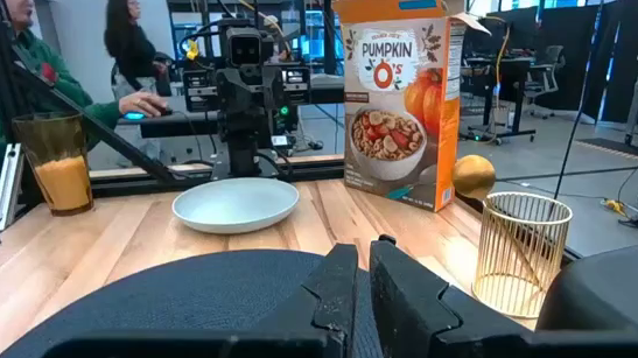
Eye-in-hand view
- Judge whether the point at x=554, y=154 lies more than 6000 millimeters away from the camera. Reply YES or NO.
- NO
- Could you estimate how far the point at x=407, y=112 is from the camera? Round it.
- approx. 58 centimeters
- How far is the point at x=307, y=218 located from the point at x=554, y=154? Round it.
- approx. 414 centimeters
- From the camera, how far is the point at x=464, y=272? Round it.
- approx. 44 centimeters
